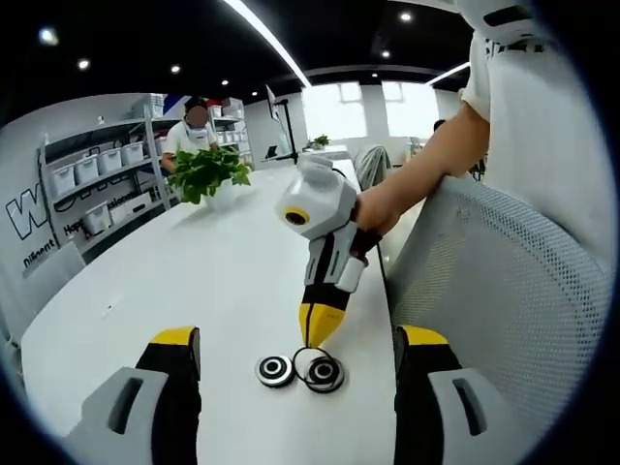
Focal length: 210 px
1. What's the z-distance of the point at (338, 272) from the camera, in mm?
189 mm
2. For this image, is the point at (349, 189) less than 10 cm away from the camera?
No
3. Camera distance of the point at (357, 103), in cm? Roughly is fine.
463 cm
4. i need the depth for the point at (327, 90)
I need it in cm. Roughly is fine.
461 cm
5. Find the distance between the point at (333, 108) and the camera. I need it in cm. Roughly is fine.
481 cm
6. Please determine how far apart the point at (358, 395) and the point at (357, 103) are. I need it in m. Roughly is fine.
6.04 m
